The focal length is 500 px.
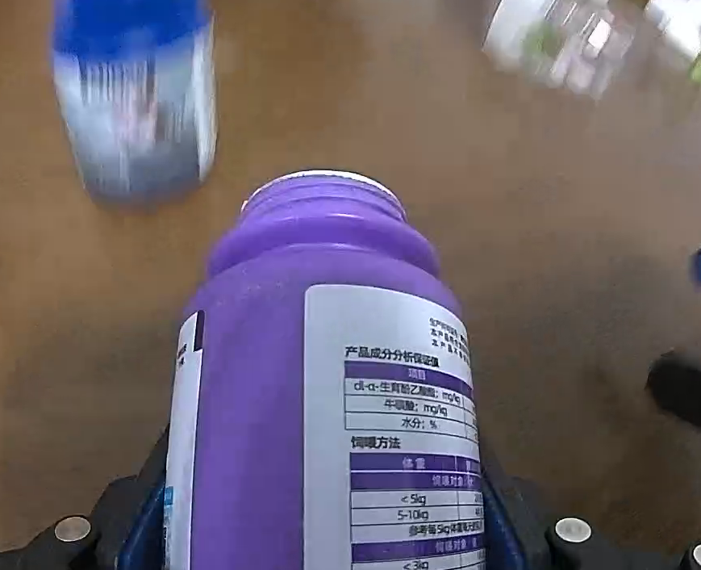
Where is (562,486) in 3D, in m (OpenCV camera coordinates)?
(0.074, 0.068, 0.151)

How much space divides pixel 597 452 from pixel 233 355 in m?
0.144

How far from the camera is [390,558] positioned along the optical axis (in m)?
0.067

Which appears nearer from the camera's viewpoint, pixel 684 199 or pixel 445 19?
pixel 684 199

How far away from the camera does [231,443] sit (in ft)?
0.250

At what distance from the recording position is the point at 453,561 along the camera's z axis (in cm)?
7.1

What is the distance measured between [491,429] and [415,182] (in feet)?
0.386

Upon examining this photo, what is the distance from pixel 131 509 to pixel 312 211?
6.9 centimetres

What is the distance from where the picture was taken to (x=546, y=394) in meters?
0.171

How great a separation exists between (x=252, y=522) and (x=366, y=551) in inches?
0.71

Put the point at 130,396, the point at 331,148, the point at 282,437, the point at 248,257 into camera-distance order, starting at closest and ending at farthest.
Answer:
the point at 282,437 → the point at 248,257 → the point at 130,396 → the point at 331,148

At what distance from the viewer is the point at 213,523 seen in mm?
71

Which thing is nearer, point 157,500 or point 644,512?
point 157,500

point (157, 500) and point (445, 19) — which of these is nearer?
point (157, 500)

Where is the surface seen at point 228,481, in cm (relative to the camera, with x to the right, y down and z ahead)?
(-1.9, 3.1, 7.3)

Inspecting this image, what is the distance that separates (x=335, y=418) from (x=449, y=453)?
0.022 m

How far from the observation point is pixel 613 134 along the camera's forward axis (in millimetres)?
295

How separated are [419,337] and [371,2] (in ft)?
1.177

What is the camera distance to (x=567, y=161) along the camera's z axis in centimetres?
26.1

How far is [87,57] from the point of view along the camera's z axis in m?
0.138

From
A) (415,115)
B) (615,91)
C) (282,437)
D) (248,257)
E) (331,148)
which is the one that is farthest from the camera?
(615,91)

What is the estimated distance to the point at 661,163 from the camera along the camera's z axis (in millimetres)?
289

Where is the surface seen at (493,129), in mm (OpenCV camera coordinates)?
(82, -88, 266)
